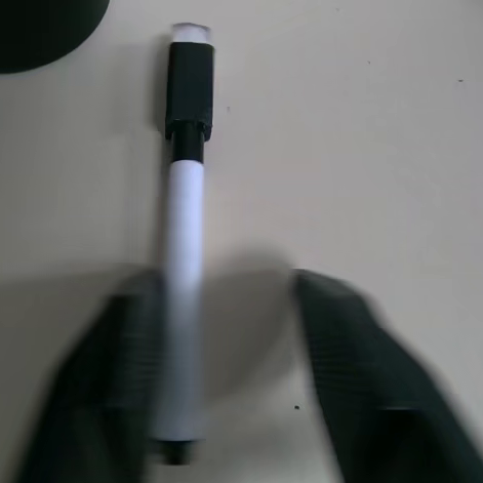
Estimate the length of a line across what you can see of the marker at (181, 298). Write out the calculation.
Actual size ≈ 12.4 cm
Edge pixels: (175, 464), (193, 24)
Apparent size = √((193 - 175)² + (464 - 24)²) = 440 px
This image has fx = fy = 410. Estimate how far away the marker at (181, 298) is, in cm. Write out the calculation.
Depth = focal length × actual size / apparent size = 410 × 12.4 / 440 = 11.6 cm
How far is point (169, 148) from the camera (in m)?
0.119
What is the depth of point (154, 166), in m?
0.118
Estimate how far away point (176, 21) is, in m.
0.130
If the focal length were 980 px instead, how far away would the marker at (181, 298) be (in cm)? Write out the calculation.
Depth = focal length × actual size / apparent size = 980 × 12.4 / 440 = 27.6 cm
